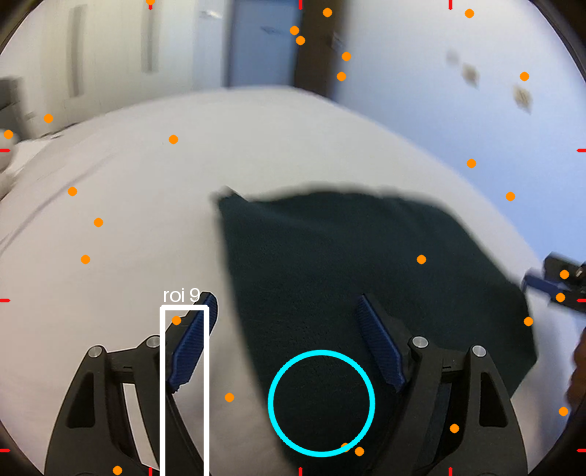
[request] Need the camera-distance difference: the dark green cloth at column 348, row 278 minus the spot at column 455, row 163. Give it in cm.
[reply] -88 cm
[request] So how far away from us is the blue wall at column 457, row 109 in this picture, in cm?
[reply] 87 cm
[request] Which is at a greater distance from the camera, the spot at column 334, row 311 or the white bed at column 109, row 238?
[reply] the white bed at column 109, row 238
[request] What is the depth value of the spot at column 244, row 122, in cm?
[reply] 47 cm
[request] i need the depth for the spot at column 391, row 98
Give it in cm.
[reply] 133 cm
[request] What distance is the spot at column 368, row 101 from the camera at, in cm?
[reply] 156 cm
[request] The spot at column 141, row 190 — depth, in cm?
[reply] 25 cm
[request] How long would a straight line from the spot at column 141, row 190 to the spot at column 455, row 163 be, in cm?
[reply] 149 cm
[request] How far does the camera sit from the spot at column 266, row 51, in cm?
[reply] 223 cm
